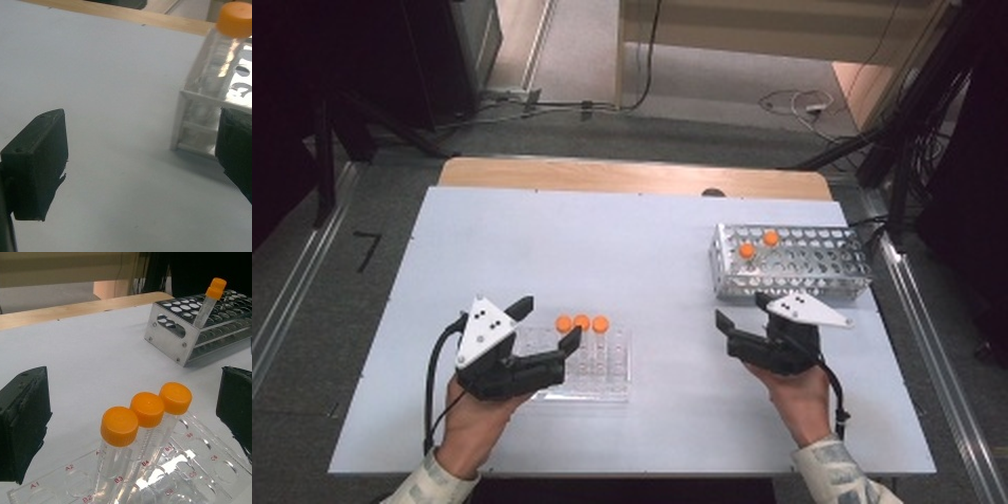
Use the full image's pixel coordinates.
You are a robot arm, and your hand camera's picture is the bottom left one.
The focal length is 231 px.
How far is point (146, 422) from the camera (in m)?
0.135
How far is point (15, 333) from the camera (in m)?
0.403
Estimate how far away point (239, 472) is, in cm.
16.7
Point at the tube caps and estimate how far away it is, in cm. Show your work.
Location: (147, 409)
Edge pixels: (140, 393), (157, 423)
Size in pixels = √((157 − 140)² + (423 − 393)²) = 34 px
True size ≈ 2.1 cm
Distance from the camera = focal length × true size ÷ size in pixels = 231 × 2.1 ÷ 34 = 14.3 cm
